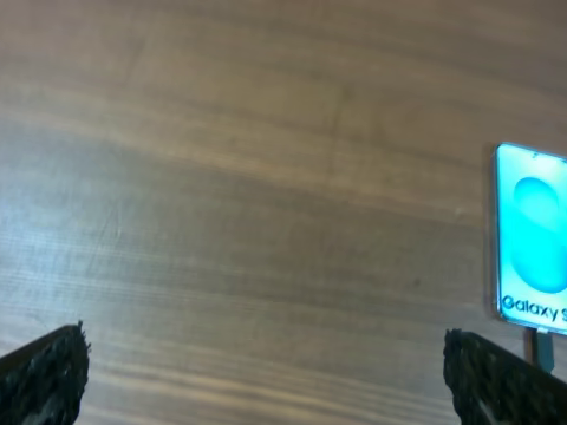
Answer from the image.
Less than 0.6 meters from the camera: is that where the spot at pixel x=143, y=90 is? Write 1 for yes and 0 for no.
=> 1
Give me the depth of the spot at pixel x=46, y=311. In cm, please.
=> Around 22.4 centimeters
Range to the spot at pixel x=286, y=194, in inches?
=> Around 11.0 inches
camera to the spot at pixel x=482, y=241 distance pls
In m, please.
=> Around 0.295 meters
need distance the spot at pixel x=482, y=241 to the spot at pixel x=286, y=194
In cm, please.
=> Around 15.5 centimeters
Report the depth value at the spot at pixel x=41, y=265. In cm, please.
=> Around 23.2 centimeters
